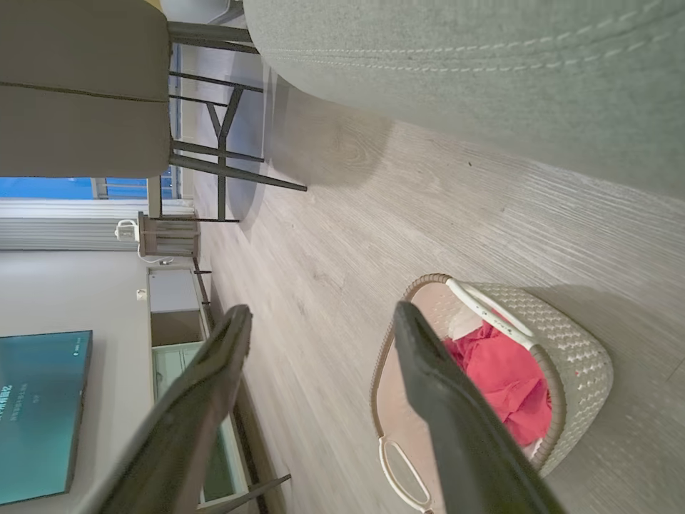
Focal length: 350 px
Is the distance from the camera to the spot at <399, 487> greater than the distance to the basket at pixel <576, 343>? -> yes
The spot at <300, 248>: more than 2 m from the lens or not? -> no
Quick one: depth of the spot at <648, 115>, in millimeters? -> around 126 mm
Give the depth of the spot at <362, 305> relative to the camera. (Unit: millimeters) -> around 824 mm
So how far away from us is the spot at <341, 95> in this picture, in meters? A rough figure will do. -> around 0.32 m
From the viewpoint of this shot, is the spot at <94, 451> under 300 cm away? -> yes
